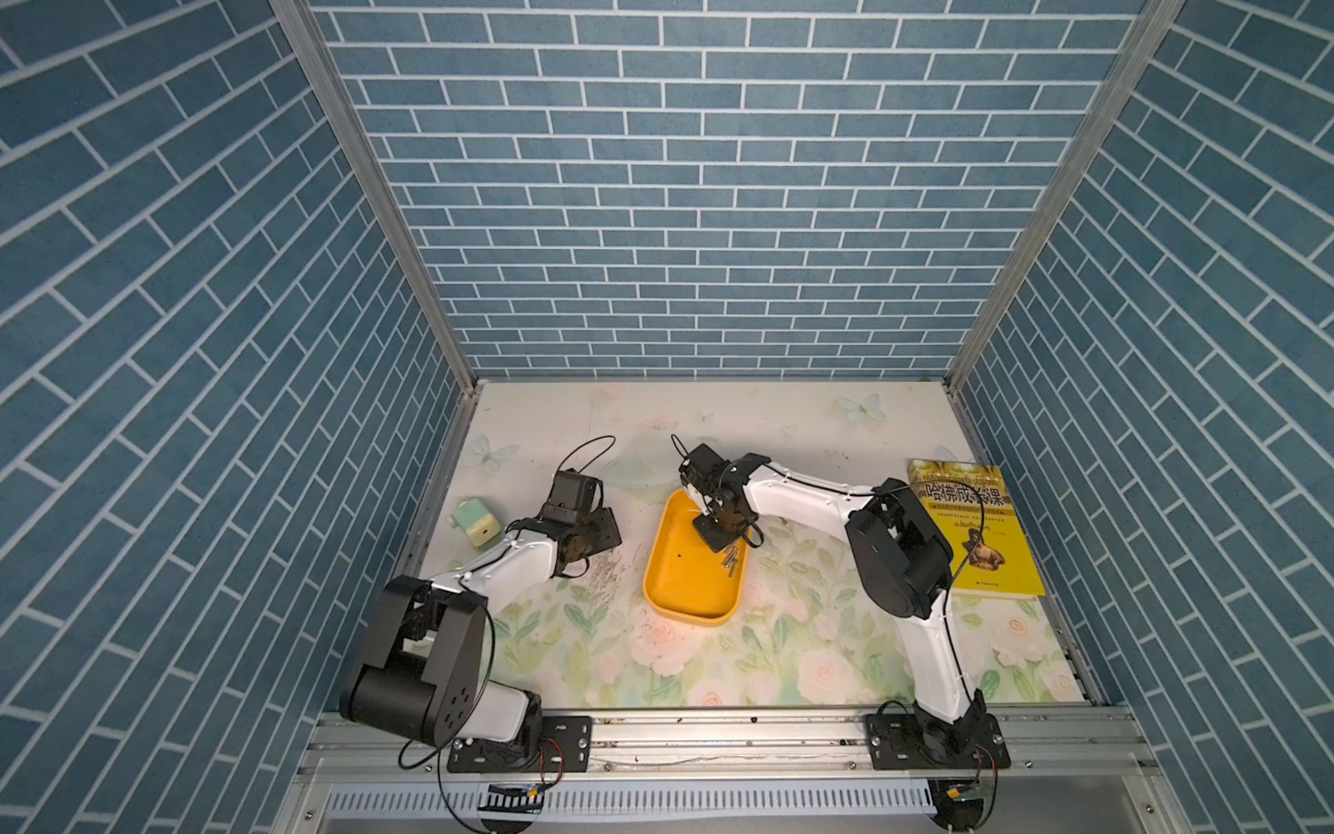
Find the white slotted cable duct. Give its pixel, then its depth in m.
(342, 801), 0.709 m
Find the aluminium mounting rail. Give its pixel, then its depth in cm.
(1043, 741), 77.0 cm
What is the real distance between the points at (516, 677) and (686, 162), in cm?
89.5
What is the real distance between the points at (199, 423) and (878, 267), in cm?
109.0
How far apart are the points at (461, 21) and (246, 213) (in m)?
0.398
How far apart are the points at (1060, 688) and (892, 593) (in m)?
0.513
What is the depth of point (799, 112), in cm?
82.0
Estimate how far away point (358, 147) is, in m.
0.833
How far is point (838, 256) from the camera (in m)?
1.022
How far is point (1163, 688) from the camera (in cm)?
73.0
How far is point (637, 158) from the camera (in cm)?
87.5
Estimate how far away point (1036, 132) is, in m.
0.848
